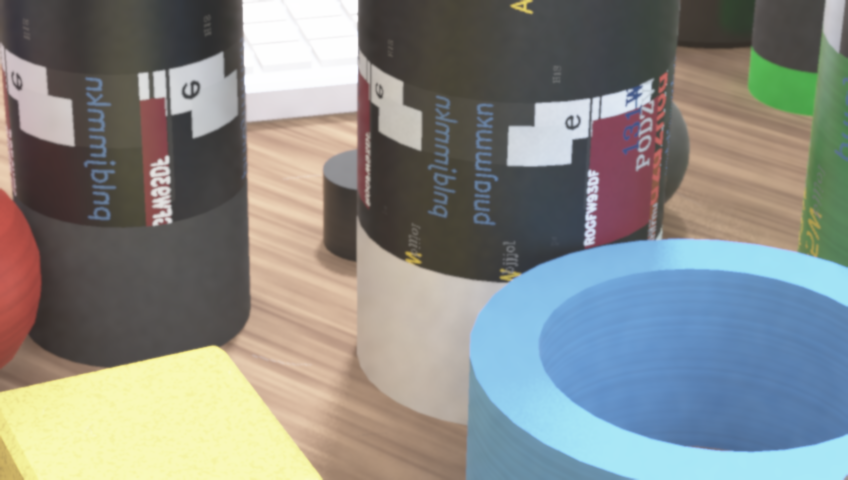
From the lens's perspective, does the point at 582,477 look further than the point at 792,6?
No

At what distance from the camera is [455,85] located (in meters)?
0.454

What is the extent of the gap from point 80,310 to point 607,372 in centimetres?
13.4

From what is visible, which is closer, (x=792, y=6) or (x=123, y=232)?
(x=123, y=232)

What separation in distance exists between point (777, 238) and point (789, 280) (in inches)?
4.95

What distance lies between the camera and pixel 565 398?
41.3 cm

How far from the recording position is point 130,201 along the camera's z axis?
0.492 metres

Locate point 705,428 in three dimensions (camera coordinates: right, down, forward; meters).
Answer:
(0.067, 0.045, 0.483)

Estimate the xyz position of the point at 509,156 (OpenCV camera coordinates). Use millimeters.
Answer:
(19, -19, 458)

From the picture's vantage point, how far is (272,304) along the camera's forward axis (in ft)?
1.786

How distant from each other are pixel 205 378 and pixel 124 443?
1.21 inches

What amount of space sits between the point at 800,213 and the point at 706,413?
5.28 inches

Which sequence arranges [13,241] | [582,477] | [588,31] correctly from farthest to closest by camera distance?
1. [13,241]
2. [588,31]
3. [582,477]

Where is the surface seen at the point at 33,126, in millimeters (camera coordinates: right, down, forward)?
(-94, -27, 490)

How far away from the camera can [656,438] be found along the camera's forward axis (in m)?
0.485

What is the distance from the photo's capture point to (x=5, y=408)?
0.445 m

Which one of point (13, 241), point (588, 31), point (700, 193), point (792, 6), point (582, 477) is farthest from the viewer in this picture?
point (792, 6)

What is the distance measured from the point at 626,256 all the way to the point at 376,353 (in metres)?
0.072

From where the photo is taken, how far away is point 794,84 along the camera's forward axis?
65.9 cm

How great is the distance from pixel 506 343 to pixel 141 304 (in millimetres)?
114

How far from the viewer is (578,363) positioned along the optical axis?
46.3cm

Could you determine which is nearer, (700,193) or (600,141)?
(600,141)

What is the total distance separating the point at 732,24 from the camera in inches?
27.73
